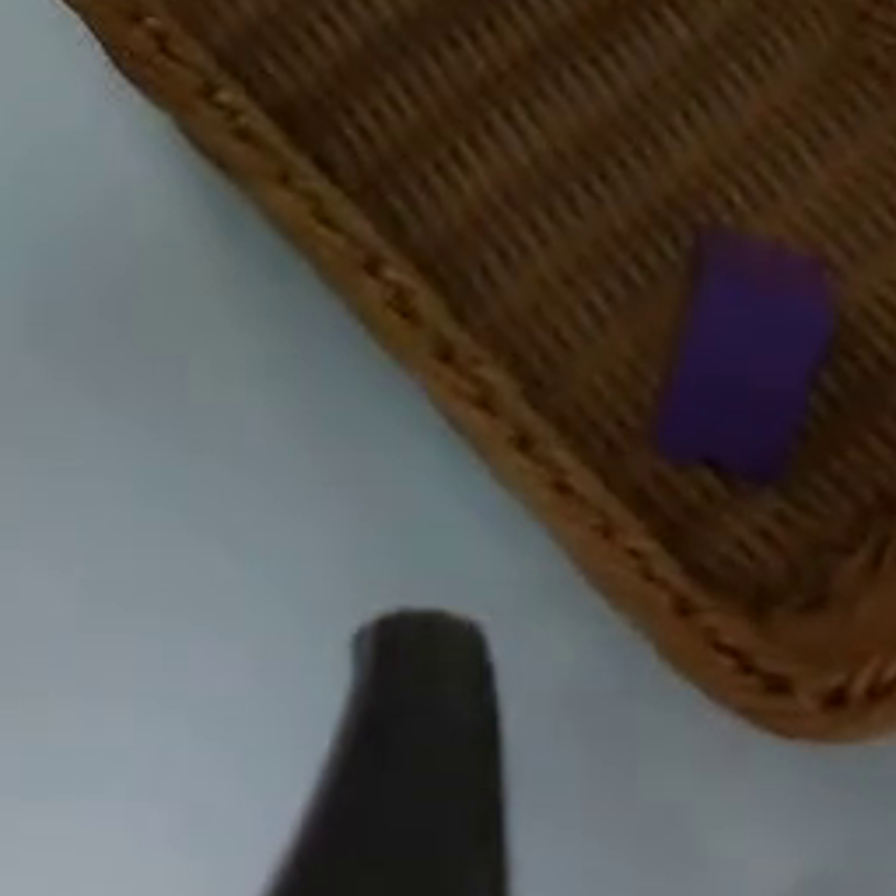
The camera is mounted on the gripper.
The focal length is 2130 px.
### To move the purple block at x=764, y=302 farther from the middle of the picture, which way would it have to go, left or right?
right

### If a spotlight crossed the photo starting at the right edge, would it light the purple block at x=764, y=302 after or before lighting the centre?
before

